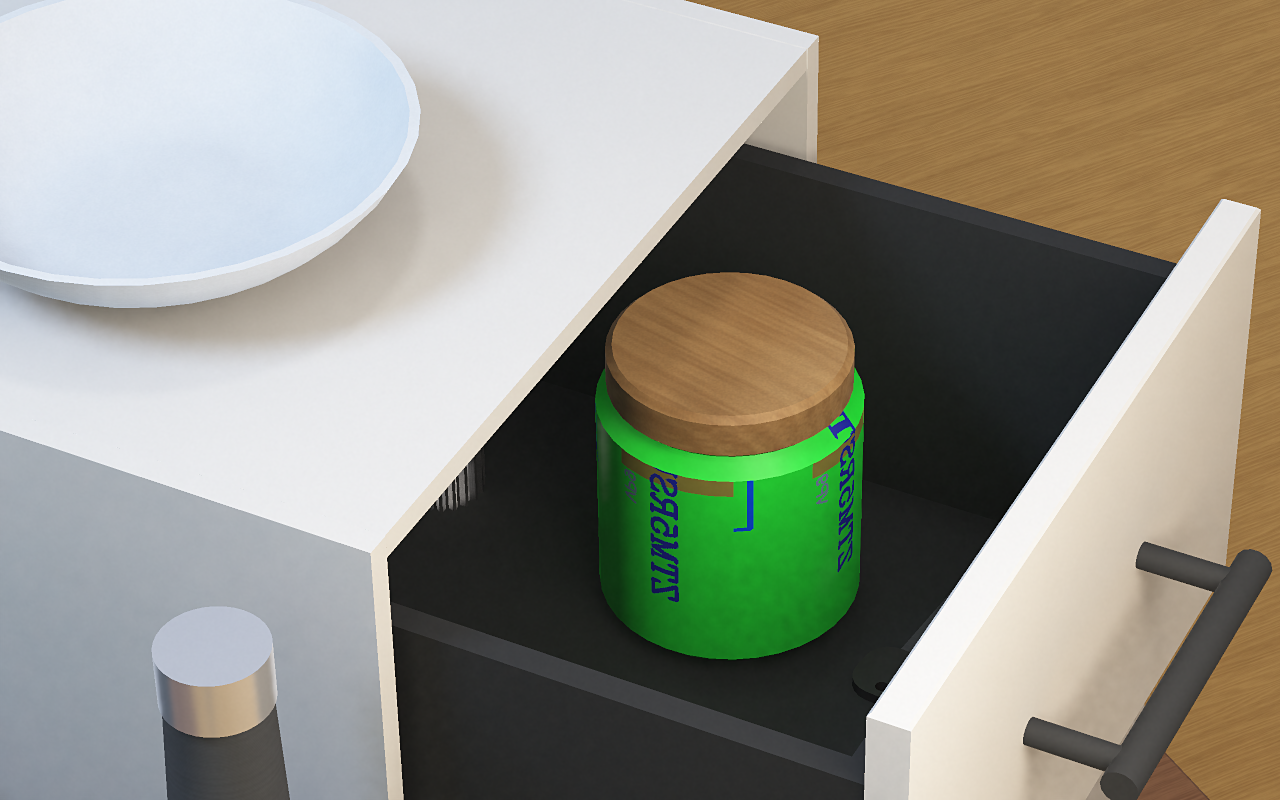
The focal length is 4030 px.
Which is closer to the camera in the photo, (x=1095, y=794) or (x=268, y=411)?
(x=268, y=411)

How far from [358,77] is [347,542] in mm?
180

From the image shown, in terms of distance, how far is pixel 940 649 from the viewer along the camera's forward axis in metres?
1.004

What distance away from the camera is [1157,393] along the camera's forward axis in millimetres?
1104

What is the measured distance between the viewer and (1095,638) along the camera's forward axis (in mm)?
1117

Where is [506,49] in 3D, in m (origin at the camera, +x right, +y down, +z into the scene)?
(-0.040, -0.105, 1.203)

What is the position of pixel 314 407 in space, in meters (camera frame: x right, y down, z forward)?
(-0.086, 0.002, 1.068)

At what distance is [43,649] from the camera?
1107 millimetres

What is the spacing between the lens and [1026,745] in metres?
1.079

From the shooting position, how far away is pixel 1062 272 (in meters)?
1.185

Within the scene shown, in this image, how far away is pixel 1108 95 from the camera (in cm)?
282.9

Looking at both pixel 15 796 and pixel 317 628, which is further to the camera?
pixel 15 796

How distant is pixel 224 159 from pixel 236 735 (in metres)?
0.216

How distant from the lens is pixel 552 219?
113.4 centimetres

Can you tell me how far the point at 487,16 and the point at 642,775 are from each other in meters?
0.281

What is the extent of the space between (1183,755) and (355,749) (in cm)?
129.5

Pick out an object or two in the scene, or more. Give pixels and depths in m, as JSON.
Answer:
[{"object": "bowl", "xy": [189, 144], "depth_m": 1.159}]
